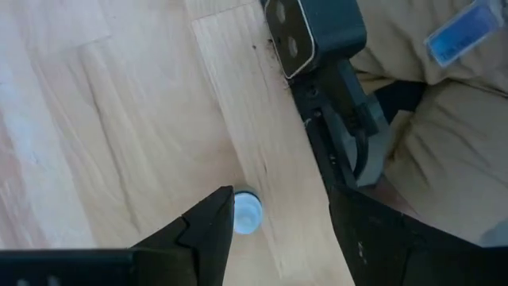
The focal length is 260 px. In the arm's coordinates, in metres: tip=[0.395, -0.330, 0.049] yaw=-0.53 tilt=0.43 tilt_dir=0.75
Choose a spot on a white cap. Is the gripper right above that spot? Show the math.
White cap: pixel (248, 203)
Where the gripper would land: (263, 181)
Gap right in the image ≈ -0.012 m
Gap up in the image ≈ -0.007 m
Image right, in the arm's axes = (cos(yaw), sin(yaw)) = (cos(-0.53), sin(-0.53)) = (0.863, -0.506)
Image up, in the arm's axes = (-sin(yaw), cos(yaw)) = (0.506, 0.863)
Move = gap right × image right + gap up × image up = -0.012 × (0.863, -0.506) + (-0.007) × (0.506, 0.863) = (-0.014, 0.000) m
New position = tip + move = (0.395, -0.330) + (-0.014, 0.000) = (0.381, -0.330) m
Length of the move = √((-0.014)² + 0.000²) = 0.014 m
Lined up (within 0.02 m)? 0.014 < 0.02, so yes
